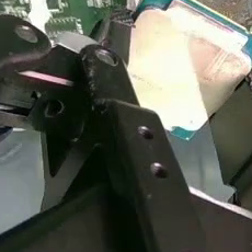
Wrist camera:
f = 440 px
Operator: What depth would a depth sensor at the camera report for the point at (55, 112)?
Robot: 10.8cm
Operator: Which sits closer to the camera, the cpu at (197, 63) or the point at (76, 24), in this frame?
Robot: The cpu at (197, 63)
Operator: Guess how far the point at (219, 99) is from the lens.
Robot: 15.1cm
